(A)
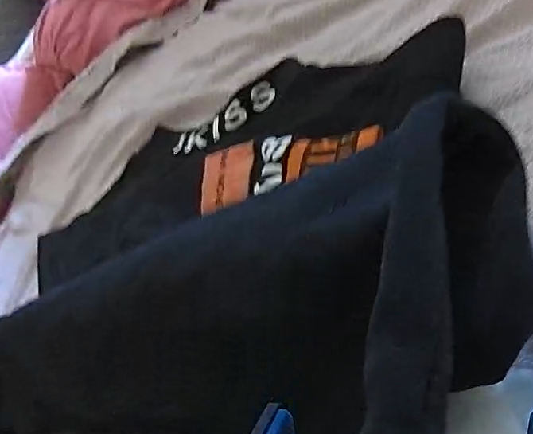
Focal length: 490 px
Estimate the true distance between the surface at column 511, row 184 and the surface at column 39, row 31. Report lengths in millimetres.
approx. 907 mm
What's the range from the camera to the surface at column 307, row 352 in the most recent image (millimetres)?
approx. 164 mm
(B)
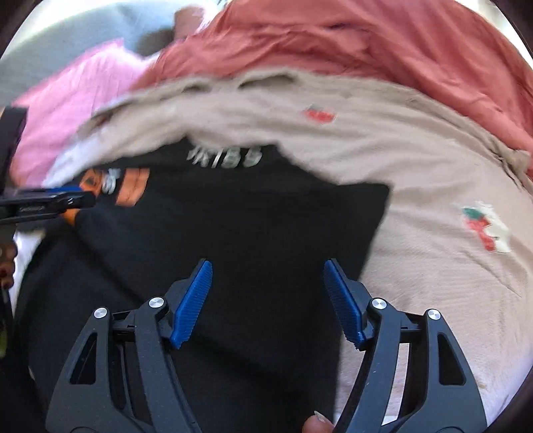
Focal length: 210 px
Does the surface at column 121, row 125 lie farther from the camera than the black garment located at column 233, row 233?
yes
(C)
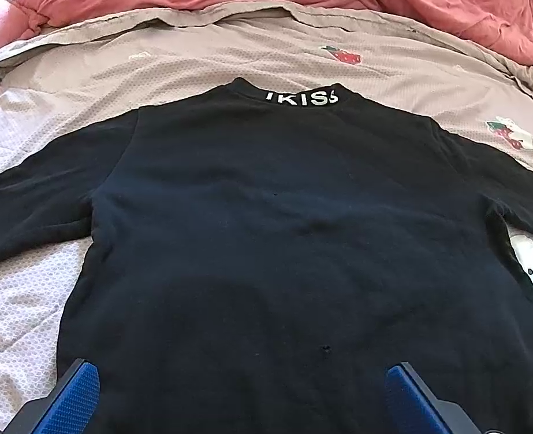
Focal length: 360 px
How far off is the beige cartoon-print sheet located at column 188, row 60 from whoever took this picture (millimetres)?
approx. 439 mm
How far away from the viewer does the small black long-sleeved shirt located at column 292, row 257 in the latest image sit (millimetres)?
approx. 269 mm
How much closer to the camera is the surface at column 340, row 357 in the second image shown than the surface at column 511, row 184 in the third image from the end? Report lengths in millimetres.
34 mm
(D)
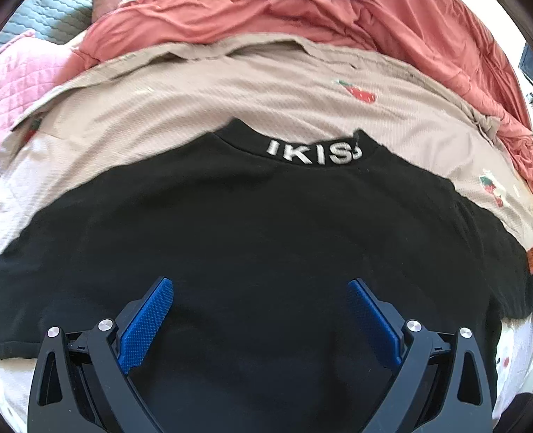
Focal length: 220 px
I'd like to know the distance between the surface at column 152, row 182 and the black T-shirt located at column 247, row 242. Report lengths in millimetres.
approx. 88 mm
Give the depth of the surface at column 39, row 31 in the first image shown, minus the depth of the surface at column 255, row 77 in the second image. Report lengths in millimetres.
424 mm
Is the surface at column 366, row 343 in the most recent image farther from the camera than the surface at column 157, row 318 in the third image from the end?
yes
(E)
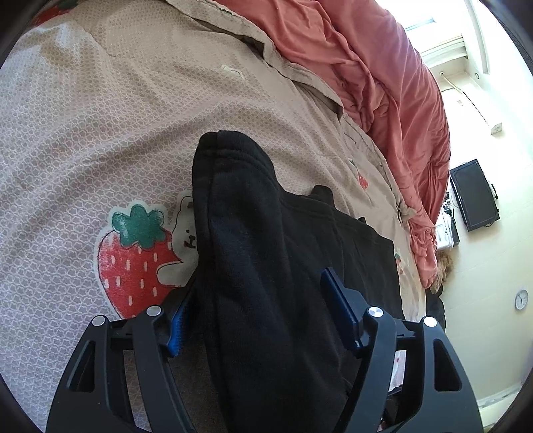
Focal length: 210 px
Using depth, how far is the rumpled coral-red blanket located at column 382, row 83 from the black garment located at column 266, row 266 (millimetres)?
approx. 588 mm
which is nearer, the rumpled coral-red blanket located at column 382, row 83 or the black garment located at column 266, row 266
the black garment
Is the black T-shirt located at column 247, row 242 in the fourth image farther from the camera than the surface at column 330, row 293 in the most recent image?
yes
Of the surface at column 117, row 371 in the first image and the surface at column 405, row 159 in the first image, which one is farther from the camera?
the surface at column 117, row 371 in the first image
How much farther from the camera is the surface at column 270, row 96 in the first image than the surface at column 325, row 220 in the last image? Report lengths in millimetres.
146 mm
